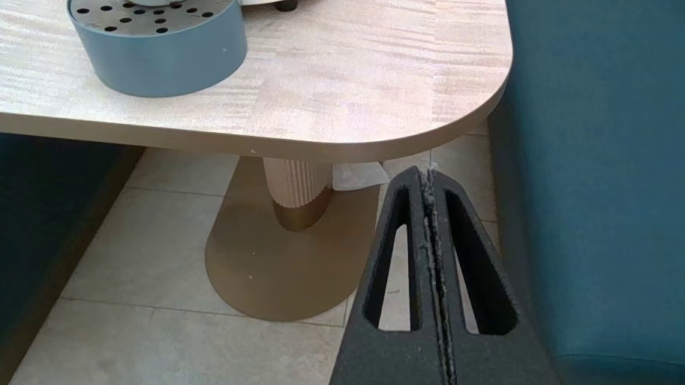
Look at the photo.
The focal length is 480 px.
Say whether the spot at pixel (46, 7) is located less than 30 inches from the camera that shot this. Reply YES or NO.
YES
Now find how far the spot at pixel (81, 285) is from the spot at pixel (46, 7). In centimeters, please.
approximately 82.7 centimeters
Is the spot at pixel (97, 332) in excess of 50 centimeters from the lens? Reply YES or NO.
YES
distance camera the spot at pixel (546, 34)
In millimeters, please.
approximately 1001 millimeters
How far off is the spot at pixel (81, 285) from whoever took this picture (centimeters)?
approximately 112.6 centimeters
